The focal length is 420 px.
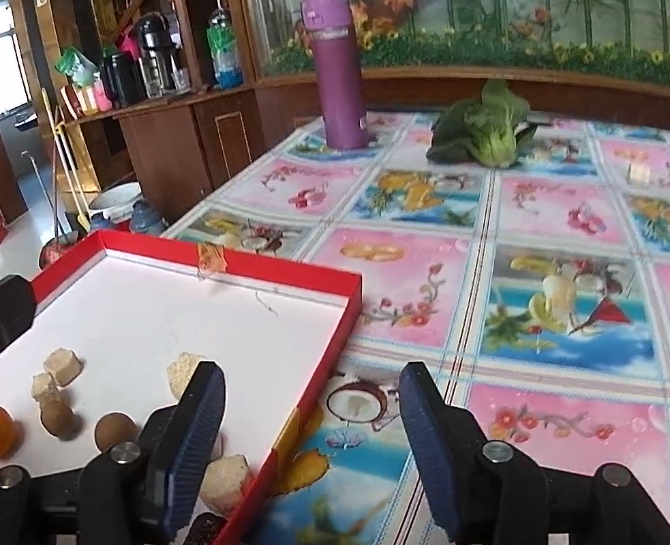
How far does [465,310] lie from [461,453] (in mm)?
205

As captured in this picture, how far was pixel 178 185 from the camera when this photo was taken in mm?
1603

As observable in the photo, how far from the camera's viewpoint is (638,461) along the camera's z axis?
15.7cm

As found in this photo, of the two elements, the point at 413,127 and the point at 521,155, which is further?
the point at 413,127

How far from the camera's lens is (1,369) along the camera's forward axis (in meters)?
0.241

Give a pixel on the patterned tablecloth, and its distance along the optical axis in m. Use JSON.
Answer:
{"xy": [623, 305], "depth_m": 0.249}

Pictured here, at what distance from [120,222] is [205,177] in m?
0.473

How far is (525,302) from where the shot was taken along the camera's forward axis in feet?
0.889

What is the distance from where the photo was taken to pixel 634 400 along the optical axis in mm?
187

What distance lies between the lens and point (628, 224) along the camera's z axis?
331 mm

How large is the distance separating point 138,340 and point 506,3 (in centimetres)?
139.1

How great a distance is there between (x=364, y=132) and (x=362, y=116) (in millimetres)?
23

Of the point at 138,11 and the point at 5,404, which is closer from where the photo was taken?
the point at 5,404

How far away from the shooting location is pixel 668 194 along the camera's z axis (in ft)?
1.227

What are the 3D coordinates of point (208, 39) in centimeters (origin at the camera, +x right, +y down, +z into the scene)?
(-45.5, -85.4, 132.3)

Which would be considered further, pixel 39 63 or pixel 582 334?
pixel 39 63

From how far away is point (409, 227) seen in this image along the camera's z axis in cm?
37.2

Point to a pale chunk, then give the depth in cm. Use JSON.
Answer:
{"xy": [225, 479], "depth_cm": 16.2}

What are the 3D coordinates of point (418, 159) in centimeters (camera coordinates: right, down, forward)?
(10.6, -14.0, 50.8)
